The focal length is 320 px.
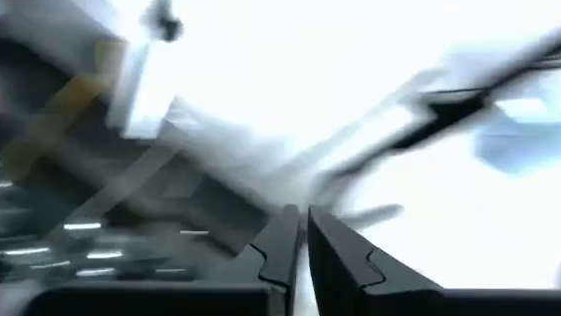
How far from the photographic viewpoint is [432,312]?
0.124ft

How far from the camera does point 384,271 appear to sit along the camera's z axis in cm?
6.3

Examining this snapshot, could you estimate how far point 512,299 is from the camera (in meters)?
0.035

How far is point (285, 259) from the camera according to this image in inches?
2.63

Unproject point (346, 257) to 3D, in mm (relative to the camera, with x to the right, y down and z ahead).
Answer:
(14, 21, 69)

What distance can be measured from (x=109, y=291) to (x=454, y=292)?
0.037m

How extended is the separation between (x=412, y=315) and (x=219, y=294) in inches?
1.02

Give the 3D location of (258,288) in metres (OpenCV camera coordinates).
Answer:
(-0.002, 0.014, 0.035)

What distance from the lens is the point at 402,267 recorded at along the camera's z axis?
65 millimetres

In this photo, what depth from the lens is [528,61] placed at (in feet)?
2.075

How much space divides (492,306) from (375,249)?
3.8 cm

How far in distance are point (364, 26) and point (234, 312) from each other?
0.822 metres

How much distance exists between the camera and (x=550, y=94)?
651 millimetres

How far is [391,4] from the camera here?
0.715 meters

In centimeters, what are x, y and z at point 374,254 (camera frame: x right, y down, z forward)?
(2.0, 2.1, 7.0)

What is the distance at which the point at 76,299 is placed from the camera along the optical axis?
0.034 metres

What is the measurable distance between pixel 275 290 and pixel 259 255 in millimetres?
33
